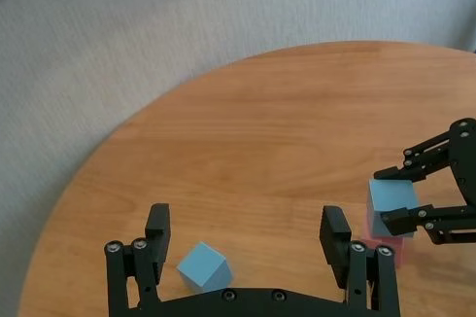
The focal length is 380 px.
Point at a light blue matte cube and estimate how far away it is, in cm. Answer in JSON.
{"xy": [205, 271], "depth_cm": 29.6}
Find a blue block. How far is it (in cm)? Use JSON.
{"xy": [389, 195], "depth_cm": 27.3}
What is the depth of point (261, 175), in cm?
40.3
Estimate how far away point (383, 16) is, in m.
0.984
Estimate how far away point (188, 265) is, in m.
0.303
